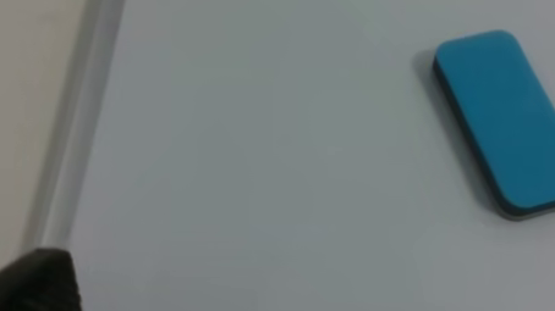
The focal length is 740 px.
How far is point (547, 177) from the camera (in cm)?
37.8
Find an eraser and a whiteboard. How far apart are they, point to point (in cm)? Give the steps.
Eraser: at (536, 170), depth: about 38.0 cm
Whiteboard: at (285, 215), depth: about 38.0 cm
Gap across the image: about 13.0 cm
Depth gap = 38.0 - 38.0 = 0.0 cm
Distance = sqrt(gap across the image^2 + depth gap^2) = sqrt(13.0^2 + 0.0^2) = 13.0 cm
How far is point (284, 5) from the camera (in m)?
0.454
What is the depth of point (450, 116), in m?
0.415
